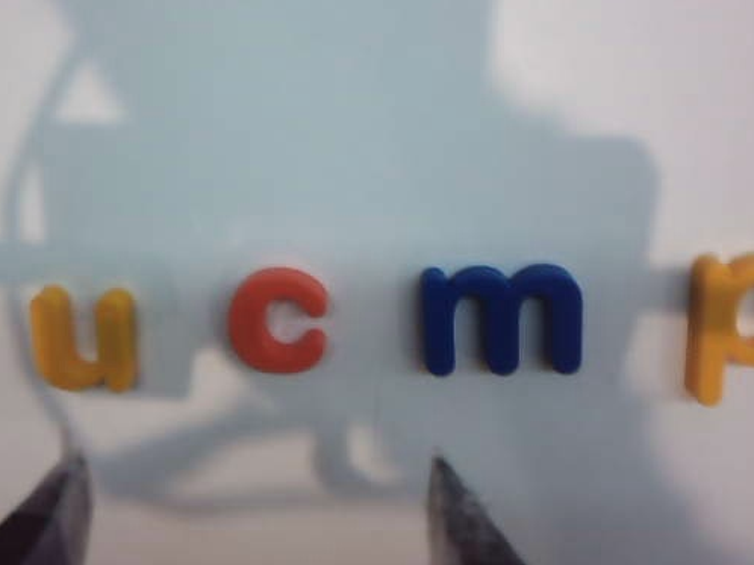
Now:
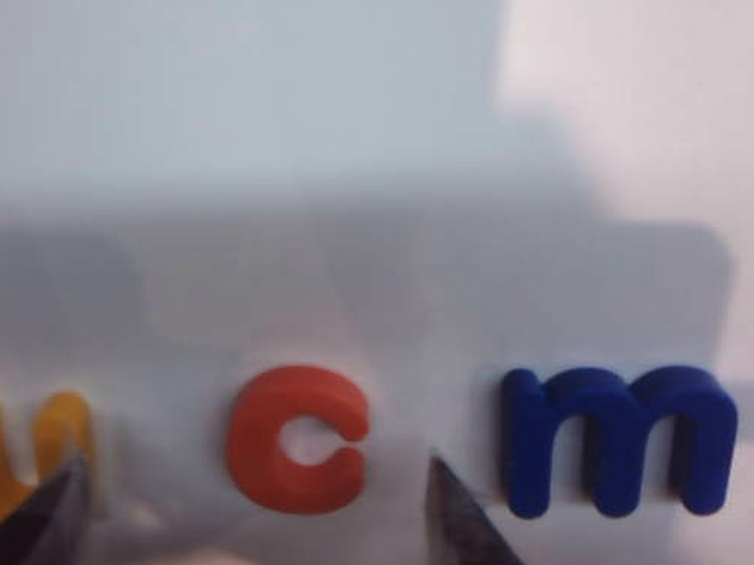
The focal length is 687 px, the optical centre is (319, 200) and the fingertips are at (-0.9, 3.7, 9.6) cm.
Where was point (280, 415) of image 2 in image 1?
[266, 301]
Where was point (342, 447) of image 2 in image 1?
[310, 326]
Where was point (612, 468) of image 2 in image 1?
[496, 338]
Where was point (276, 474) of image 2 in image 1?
[263, 345]
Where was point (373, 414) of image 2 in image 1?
[330, 299]
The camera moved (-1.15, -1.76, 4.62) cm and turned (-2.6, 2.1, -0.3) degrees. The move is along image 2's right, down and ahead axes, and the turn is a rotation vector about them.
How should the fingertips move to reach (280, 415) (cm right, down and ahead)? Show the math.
Same point in image 1: (266, 301)
Lens distortion: small
Without the rotation = (266, 301) rotated by (2.6, -2.1, 0.3) degrees = (241, 269)
Parallax in y = 269 - 415 = -146 px
Pixels from centre = 269 - 200 = 69 px
Depth = (focal length × move down - pixels from centre × move ahead) / parallax = (687 × (-1.76) - 69 × 4.62) / (-146) = (-1209.12 - 318.78) / (-146) = -1527.9 / (-146) = 10.5 cm
Right of the camera = (x - centre x) × depth / focal length = (280 - 319) × 10.5 / 687 = -0.6 cm
Down from the camera = (y - centre y) × depth / focal length = (415 - 200) × 10.5 / 687 = 3.3 cm
From the fingertips = (right, down, depth) - fingertips = (-0.6, 3.3, 10.5) - (-0.9, 3.7, 9.6) = (0.3, -0.4, 0.9) cm
If I closed now, would that point be between the fingertips? maybe
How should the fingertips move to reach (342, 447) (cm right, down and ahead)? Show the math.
Same point in image 1: (310, 326)
Lens distortion: small
Without the rotation = (310, 326) rotated by (2.6, -2.1, 0.3) degrees = (284, 294)
Parallax in y = 294 - 447 = -153 px
Pixels from centre = 294 - 200 = 94 px
Depth = (focal length × move down - pixels from centre × move ahead) / parallax = (687 × (-1.76) - 94 × 4.62) / (-153) = (-1209.12 - 434.28) / (-153) = -1643.4 / (-153) = 10.7 cm
Right of the camera = (x - centre x) × depth / focal length = (342 - 319) × 10.7 / 687 = 0.4 cm
Down from the camera = (y - centre y) × depth / focal length = (447 - 200) × 10.7 / 687 = 3.8 cm
From the fingertips = (right, down, depth) - fingertips = (0.4, 3.8, 10.7) - (-0.9, 3.7, 9.6) = (1.3, 0.1, 1.1) cm
If I closed now, would that point be between the fingertips? maybe
